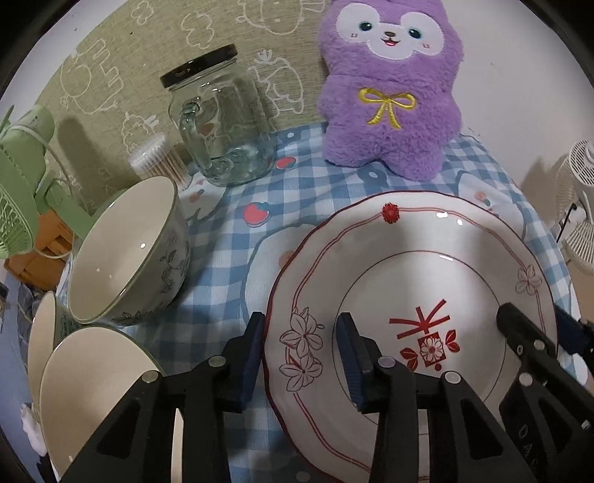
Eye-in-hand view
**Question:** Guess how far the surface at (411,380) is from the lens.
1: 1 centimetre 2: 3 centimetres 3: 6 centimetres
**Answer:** 3

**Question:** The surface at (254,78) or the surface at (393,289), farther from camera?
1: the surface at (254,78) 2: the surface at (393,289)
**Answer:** 1

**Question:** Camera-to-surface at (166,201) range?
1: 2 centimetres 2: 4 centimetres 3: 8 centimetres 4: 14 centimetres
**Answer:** 4

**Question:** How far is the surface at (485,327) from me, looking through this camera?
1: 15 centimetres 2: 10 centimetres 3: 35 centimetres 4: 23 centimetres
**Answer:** 2

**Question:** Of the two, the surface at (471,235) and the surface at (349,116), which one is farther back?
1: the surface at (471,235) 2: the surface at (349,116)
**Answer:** 2

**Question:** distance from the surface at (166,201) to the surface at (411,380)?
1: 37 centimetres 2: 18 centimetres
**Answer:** 2

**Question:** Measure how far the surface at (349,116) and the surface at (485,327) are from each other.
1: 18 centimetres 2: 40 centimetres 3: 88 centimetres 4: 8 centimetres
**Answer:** 1

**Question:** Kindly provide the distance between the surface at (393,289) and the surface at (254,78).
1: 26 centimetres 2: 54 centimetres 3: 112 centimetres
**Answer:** 1

